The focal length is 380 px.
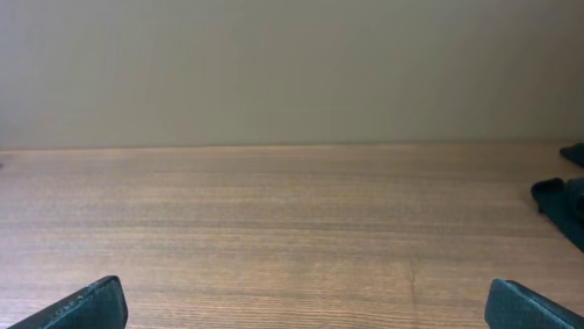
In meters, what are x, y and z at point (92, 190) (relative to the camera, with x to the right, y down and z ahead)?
(-0.282, 0.036, 0.549)

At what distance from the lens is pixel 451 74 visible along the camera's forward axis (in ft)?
1.812

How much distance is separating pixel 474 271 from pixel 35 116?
0.709 m

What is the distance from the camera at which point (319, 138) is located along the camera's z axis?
630 millimetres

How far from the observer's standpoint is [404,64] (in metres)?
0.551

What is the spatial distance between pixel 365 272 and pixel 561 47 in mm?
447

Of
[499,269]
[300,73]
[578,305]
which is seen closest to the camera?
[578,305]

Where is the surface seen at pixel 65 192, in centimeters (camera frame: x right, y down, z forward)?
(-31.8, 3.9, 54.8)

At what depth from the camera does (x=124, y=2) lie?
0.545 m

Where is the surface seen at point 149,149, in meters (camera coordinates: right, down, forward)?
(-0.245, -0.026, 0.664)

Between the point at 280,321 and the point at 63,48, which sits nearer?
the point at 280,321

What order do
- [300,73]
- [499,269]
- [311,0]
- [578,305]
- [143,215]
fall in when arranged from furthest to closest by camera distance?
[300,73] → [311,0] → [143,215] → [499,269] → [578,305]

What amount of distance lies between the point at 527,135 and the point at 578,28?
0.172 metres

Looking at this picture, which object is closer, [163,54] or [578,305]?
[578,305]

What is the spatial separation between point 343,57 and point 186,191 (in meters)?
0.296

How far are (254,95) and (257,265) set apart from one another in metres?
0.304

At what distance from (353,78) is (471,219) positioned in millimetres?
270

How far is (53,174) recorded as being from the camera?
23.67 inches

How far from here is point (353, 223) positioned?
0.430 metres

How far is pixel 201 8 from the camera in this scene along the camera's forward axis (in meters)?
0.538

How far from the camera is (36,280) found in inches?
15.28

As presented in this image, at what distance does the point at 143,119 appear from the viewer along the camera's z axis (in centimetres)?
64.3
